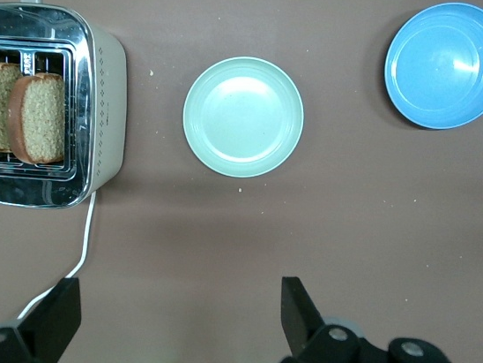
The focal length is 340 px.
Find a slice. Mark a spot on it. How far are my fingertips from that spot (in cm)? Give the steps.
Where the fingertips would meet: pixel (182, 284), depth ≈ 16.4 cm
Slice: pixel (35, 120), depth ≈ 38.8 cm
Ahead = object depth − fingertip depth = 38.8 − 16.4 = 22.4 cm
Right of the fingertips ≈ -18.1 cm
Down from the fingertips ≈ -10.1 cm
Total distance = √(ahead² + right² + down²) = √(22.4² + (-18.1)² + (-10.1)²) = 30.5 cm
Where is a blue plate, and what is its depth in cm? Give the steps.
Position in the image: (433, 64)
Opposite edges: (434, 6), (434, 128)
Apparent span = 128 − 6 = 122 px
True span ≈ 19.5 cm
Depth = focal length × true span / apparent span = 340 × 19.5 / 122 = 54.3 cm
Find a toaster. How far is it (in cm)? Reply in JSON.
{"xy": [35, 35], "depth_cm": 39.6}
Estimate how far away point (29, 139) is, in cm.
38.1
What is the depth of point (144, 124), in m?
0.59
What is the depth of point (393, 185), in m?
0.60
